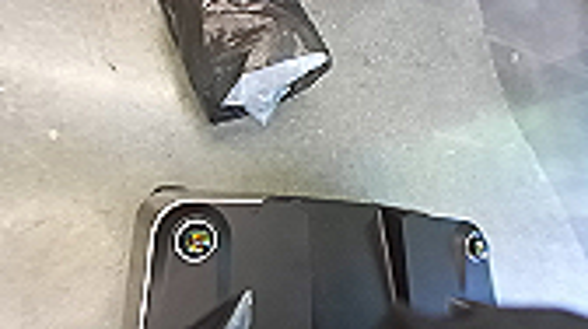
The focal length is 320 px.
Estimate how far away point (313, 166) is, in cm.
84.7
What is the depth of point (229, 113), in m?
0.725
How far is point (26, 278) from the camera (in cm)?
58.4
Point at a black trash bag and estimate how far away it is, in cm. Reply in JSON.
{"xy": [257, 57], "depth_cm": 57.0}
